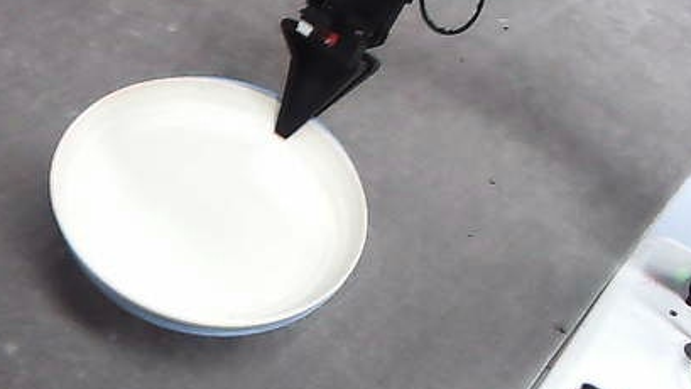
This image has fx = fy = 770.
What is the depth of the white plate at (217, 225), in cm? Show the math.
True size ≈ 21.8 cm
Opposite edges: (53, 206), (365, 206)
Apparent size = 365 - 53 = 312 px
Distance from the camera = focal length × true size / apparent size = 770 × 21.8 / 312 = 53.8 cm
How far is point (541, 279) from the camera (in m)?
0.617
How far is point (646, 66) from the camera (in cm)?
83.6
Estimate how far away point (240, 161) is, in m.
0.575
